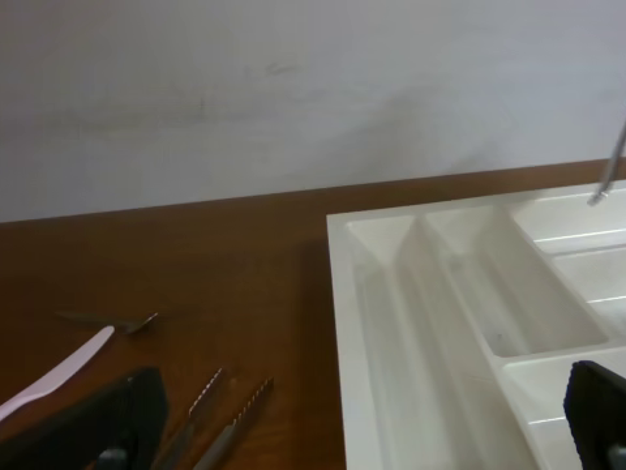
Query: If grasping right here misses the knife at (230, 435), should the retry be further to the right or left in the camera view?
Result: Left
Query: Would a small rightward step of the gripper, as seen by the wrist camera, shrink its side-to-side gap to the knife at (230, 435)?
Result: No
